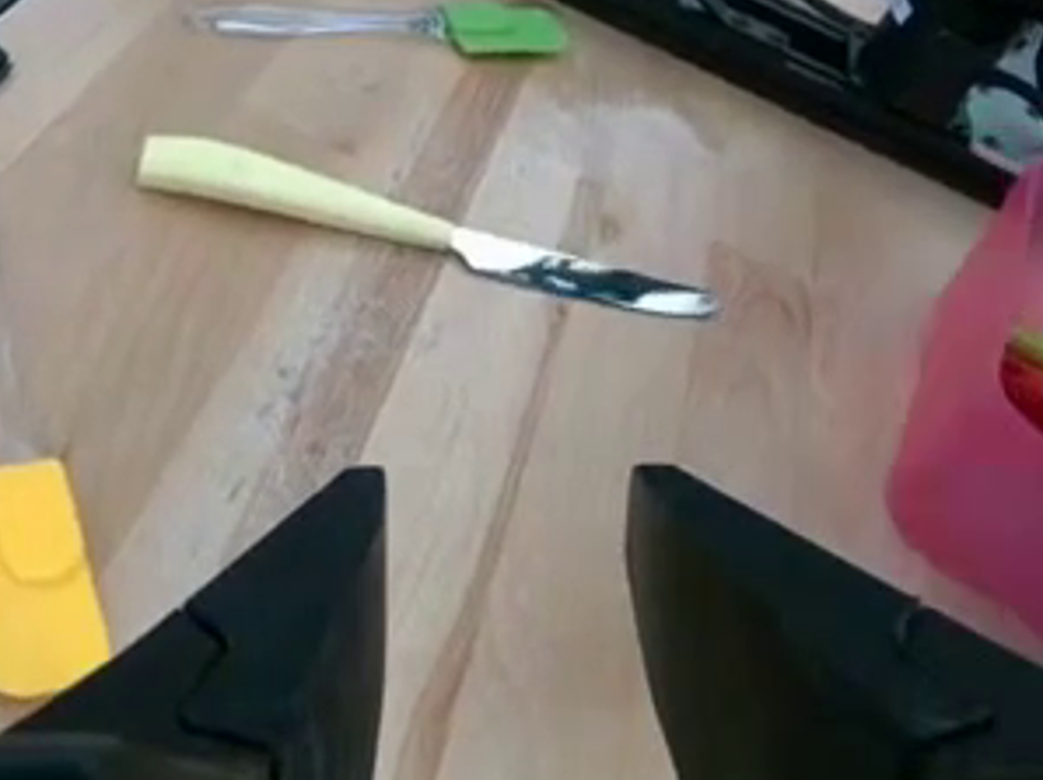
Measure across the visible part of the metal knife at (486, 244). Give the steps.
Physical size ≈ 21.3 cm
Edges: (145, 154), (717, 306)
Apparent size = √((717 - 145)² + (306 - 154)²) = 592 px
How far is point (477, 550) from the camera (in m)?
0.316
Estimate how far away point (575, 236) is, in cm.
42.4
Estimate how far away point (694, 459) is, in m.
0.367
